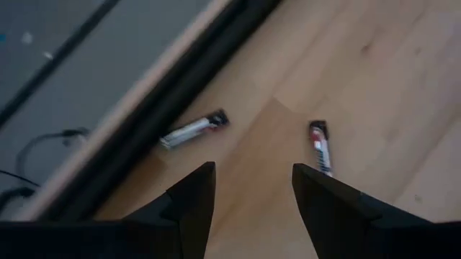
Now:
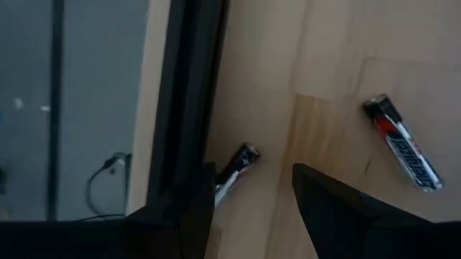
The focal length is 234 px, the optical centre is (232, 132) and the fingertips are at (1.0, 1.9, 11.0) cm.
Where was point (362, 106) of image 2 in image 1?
[309, 123]
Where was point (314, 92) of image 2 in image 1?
[284, 101]
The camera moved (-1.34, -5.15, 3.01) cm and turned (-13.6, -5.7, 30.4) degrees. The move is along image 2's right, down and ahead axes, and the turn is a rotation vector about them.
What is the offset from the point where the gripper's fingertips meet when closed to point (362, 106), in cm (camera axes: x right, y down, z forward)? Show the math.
Match in image 1: (309, 123)
Lens distortion: small
With the camera's turn undone = (309, 123) rotated by (13.6, 5.7, -30.4) degrees = (308, 18)
Parallax in y = 18 - 106 = -88 px
Pixels from centre = 18 - 132 = -114 px
Depth = (focal length * move down - pixels from centre * move ahead) / parallax = (234 * (-5.15) - (-114) * 3.01) / (-88) = (-1205.1 - (-343.14)) / (-88) = -861.96 / (-88) = 9.8 cm
Right of the camera = (x - centre x) * depth / focal length = (362 - 232) * 9.8 / 234 = 5.4 cm
Down from the camera = (y - centre y) * depth / focal length = (106 - 132) * 9.8 / 234 = -1.1 cm
From the fingertips = (right, down, depth) - fingertips = (5.4, -1.1, 9.8) - (1.0, 1.9, 11.0) = (4.4, -3.0, -1.2) cm
Between the fingers? no
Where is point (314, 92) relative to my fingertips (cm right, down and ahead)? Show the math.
Match in image 1: (284, 101)
Lens distortion: small
With the camera's turn undone = (284, 101) rotated by (13.6, 5.7, -30.4) degrees = (272, 11)
Parallax in y = 11 - 92 = -81 px
Pixels from centre = 11 - 132 = -121 px
Depth = (focal length * move down - pixels from centre * move ahead) / parallax = (234 * (-5.15) - (-121) * 3.01) / (-81) = (-1205.1 - (-364.21)) / (-81) = -840.89 / (-81) = 10.4 cm
Right of the camera = (x - centre x) * depth / focal length = (314 - 232) * 10.4 / 234 = 3.6 cm
Down from the camera = (y - centre y) * depth / focal length = (92 - 132) * 10.4 / 234 = -1.8 cm
From the fingertips = (right, down, depth) - fingertips = (3.6, -1.8, 10.4) - (1.0, 1.9, 11.0) = (2.6, -3.7, -0.6) cm
Between the fingers? no
